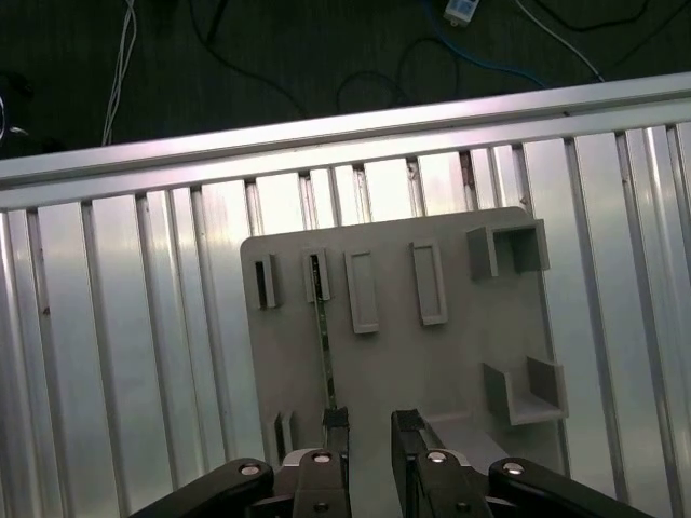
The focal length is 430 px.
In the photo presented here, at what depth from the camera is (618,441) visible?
1.019ft

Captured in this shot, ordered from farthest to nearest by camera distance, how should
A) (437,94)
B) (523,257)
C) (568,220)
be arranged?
(437,94), (568,220), (523,257)

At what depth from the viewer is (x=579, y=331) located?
31.2 cm

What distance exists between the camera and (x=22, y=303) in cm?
30.5

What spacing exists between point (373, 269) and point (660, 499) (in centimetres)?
27.0

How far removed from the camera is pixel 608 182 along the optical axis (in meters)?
0.317

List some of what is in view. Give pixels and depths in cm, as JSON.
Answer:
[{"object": "grey fixture plate", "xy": [433, 368], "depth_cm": 30.2}]

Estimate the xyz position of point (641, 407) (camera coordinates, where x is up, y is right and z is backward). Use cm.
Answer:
(-10.6, 21.9, -31.1)

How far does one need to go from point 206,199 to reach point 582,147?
0.282 m

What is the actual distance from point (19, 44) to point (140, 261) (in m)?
1.290

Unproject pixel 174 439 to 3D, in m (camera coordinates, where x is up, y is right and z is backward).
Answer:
(-0.126, -0.123, -0.305)

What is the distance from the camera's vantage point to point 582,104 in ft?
1.042

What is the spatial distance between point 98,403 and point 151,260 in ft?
0.357

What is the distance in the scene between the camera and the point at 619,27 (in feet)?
3.919

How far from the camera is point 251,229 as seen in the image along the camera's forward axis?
1.029ft

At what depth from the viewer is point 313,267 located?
0.929 feet

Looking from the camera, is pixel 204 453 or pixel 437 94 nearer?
pixel 204 453

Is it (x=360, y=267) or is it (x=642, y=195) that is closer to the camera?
(x=360, y=267)
